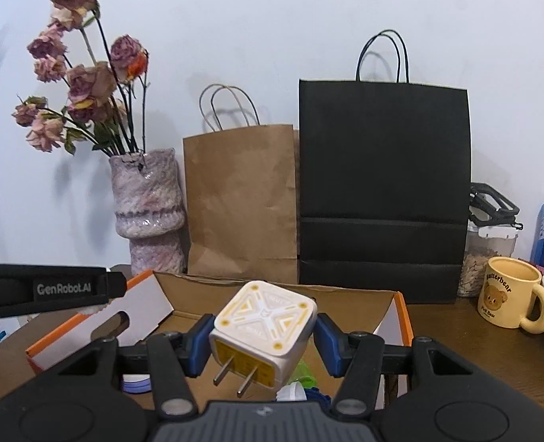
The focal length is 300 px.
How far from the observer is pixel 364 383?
0.208 ft

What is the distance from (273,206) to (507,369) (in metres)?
0.409

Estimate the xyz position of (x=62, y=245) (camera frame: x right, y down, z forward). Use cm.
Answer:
(-60.3, 5.6, 69.5)

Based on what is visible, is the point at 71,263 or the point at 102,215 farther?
the point at 71,263

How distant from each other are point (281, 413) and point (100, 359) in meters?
0.054

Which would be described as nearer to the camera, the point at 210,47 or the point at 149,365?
the point at 149,365

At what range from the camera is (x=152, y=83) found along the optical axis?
1.748 ft

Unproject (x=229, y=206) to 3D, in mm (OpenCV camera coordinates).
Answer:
(-70, -24, 489)

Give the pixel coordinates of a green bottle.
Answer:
(305, 375)

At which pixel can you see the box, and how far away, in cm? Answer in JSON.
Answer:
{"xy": [344, 298], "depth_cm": 32.0}

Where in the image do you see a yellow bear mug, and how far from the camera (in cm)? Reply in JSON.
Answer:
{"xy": [511, 299], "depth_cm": 29.4}

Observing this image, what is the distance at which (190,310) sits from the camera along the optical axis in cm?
39.1

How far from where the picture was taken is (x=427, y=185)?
0.371 metres

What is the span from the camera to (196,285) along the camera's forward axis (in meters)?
0.377

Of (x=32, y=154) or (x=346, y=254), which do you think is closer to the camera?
(x=346, y=254)

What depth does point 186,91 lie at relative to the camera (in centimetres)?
52.5

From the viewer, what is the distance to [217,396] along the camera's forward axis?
0.248 meters

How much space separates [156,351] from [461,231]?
1.402 feet

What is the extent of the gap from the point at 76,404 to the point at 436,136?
0.442 metres

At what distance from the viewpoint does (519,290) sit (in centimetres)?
28.7
